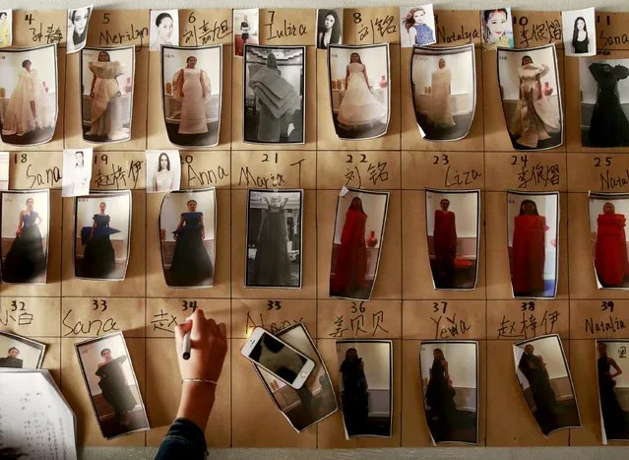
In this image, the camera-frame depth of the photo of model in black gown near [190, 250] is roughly 1.21 m.
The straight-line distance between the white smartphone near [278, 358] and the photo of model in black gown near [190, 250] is 0.24 m.
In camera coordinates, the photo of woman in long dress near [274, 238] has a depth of 1.22 m.
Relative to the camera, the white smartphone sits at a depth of 1.21 m.
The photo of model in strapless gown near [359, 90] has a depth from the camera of 1.22 m.
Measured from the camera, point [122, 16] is 1.23 m away.
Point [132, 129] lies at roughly 1.23 m from the camera.
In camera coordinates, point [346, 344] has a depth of 1.21 m.
